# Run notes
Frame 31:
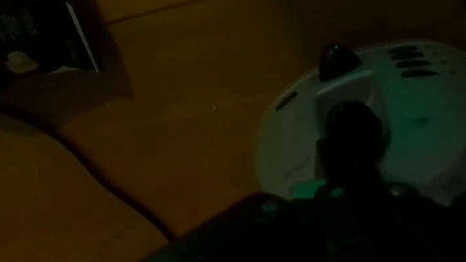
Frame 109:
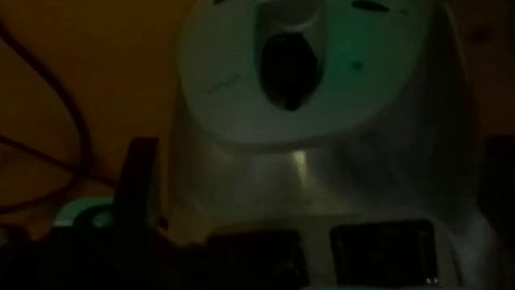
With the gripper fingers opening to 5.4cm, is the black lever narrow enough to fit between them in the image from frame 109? Yes.
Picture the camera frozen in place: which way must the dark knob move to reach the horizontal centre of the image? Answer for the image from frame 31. Left.
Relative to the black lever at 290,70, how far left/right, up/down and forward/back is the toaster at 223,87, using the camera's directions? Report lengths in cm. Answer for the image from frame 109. 2.4cm left; 0.6cm down; 2.4cm forward.
